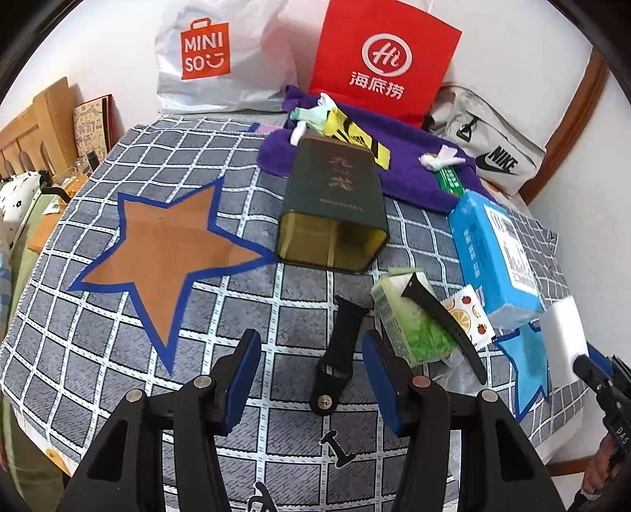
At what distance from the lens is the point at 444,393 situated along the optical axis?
0.067 meters

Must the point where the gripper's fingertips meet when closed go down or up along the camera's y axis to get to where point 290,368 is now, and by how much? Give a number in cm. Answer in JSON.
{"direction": "down", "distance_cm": 3.1}

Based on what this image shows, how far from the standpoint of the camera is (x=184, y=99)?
28.7 cm

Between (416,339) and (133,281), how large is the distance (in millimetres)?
229

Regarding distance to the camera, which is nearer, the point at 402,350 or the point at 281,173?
the point at 402,350

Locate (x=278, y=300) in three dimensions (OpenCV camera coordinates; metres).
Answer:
(-0.026, 0.021, 0.186)

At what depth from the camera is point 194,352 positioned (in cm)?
15.0

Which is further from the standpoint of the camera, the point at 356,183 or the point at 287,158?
the point at 287,158

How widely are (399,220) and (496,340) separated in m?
0.180

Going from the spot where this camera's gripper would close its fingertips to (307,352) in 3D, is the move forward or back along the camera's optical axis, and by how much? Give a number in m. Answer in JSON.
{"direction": "forward", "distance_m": 0.037}

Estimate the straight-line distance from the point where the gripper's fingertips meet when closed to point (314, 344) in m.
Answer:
0.045

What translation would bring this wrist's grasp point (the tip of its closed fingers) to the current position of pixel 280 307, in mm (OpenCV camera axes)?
(-23, -9, 53)

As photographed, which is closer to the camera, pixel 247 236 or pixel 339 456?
pixel 339 456

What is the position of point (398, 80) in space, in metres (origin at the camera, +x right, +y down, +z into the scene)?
(0.150, -0.336, 0.302)

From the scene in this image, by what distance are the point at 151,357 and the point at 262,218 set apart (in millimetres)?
155

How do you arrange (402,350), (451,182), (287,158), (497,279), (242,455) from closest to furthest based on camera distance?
(242,455)
(402,350)
(497,279)
(287,158)
(451,182)

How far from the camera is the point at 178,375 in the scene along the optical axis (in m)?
0.139

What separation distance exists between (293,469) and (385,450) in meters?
0.069

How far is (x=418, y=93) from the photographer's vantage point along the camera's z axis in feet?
1.036

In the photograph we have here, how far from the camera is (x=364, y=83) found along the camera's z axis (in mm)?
318

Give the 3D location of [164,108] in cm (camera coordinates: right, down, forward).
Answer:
(-26.9, -30.1, 30.4)

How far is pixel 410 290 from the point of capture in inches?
7.01

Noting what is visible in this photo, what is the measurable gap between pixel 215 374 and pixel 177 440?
0.034 m

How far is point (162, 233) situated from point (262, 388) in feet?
0.526

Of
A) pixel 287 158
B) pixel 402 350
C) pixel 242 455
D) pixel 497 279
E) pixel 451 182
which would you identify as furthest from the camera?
pixel 451 182

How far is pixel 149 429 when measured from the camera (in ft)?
0.176

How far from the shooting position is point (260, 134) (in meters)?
0.301
